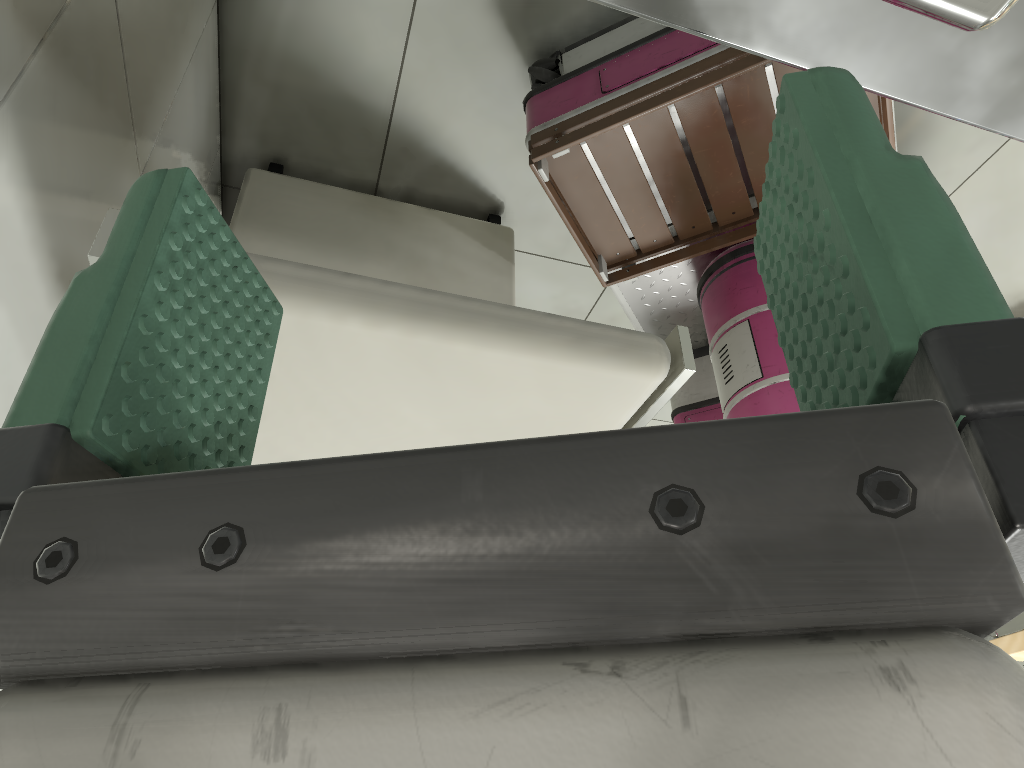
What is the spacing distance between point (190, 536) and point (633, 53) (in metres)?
1.181

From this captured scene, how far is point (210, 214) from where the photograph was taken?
0.122 m

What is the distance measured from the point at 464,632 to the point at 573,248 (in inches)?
65.33

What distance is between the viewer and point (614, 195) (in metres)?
1.207

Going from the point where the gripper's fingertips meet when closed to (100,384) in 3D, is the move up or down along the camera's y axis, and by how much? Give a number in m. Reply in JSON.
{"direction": "down", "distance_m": 0.031}

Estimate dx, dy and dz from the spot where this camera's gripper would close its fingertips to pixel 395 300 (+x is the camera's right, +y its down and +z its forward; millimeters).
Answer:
(-90, -36, 440)

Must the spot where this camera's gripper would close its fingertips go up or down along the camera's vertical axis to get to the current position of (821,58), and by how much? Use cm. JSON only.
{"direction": "up", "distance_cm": 16.8}

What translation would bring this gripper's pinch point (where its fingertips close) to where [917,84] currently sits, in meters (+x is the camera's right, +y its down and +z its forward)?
(0.260, -0.158, 0.322)

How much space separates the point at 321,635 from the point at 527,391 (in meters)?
0.583

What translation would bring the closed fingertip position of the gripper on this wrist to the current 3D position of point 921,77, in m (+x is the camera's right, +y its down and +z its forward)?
(0.260, -0.161, 0.318)

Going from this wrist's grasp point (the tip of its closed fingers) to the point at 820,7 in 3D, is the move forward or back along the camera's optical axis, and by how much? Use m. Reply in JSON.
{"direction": "forward", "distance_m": 0.280}

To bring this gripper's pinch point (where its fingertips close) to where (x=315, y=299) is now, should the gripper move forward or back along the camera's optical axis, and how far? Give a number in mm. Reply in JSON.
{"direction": "forward", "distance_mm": 422}

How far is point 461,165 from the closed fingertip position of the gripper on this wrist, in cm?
141.6

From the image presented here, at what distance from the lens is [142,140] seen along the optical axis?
91.4 cm

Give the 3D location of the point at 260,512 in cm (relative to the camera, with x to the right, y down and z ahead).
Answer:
(-2.5, 1.3, 7.0)

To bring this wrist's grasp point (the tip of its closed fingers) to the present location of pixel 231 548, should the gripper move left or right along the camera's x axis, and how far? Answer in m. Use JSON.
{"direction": "left", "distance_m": 0.023}

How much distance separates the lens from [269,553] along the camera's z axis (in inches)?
2.65

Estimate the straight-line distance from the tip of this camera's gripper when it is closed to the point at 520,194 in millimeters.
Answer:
1464

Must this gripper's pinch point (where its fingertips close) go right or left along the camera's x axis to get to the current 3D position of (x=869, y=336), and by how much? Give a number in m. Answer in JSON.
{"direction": "right", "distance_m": 0.045}

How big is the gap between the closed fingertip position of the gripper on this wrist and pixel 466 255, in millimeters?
1348
